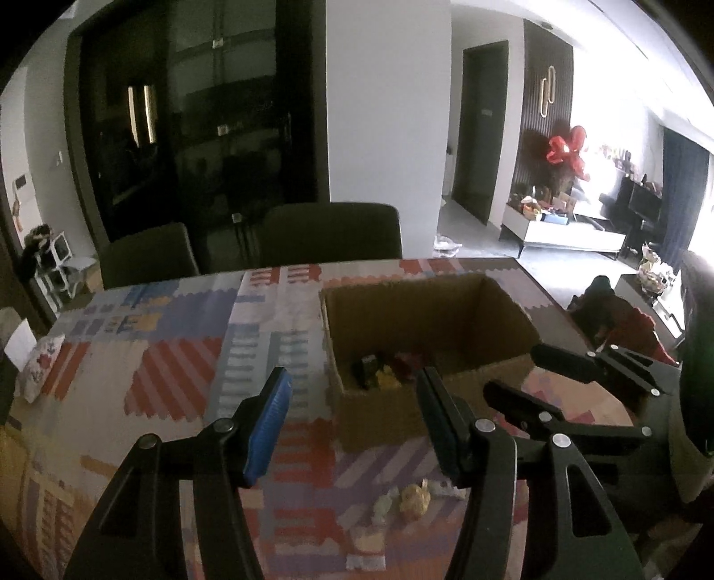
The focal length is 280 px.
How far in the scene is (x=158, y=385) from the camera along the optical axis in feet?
1.224

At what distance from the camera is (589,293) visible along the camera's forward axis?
0.539 meters

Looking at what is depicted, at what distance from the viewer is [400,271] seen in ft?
2.064

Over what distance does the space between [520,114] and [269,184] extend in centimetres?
218.5

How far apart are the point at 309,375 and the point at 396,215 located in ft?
1.548

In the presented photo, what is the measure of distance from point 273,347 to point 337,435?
19.3 cm

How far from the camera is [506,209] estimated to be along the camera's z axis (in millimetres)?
2162

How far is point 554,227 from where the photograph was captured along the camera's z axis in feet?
6.292

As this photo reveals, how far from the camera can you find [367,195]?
131.3 centimetres

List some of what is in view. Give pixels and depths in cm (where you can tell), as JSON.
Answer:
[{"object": "small patterned pouch", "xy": [43, 366]}, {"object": "cardboard box", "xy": [446, 312], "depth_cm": 38.0}, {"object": "table", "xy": [179, 357], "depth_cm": 42.5}]

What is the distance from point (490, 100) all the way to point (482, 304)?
305.6cm

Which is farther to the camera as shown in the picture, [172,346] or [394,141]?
[394,141]

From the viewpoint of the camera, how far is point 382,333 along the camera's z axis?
381mm

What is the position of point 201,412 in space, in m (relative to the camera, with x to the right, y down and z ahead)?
(-0.231, 0.165, 0.345)

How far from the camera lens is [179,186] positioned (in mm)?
1193

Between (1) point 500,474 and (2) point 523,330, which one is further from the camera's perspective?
(2) point 523,330

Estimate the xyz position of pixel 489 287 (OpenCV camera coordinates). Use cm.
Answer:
(18.8, -2.2, 34.7)

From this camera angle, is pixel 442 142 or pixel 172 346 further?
pixel 442 142
